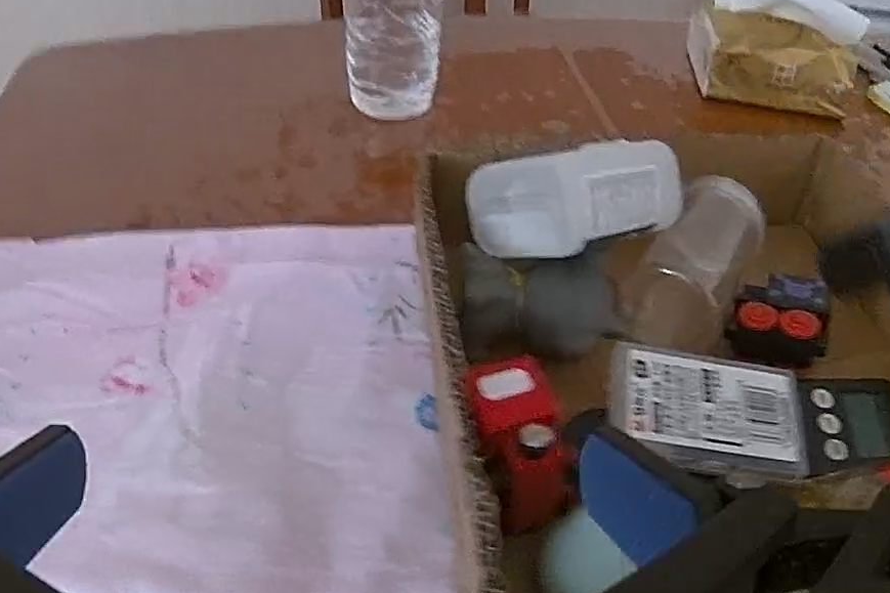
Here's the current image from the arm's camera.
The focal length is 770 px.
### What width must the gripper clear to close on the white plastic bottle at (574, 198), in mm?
42 mm

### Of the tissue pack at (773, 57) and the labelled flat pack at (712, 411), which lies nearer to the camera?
the labelled flat pack

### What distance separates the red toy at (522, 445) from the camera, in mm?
244 mm

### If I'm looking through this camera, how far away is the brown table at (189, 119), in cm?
54.7 cm

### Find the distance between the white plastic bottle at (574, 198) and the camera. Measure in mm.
297 mm

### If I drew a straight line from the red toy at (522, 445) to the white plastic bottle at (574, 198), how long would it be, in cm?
10.7 cm

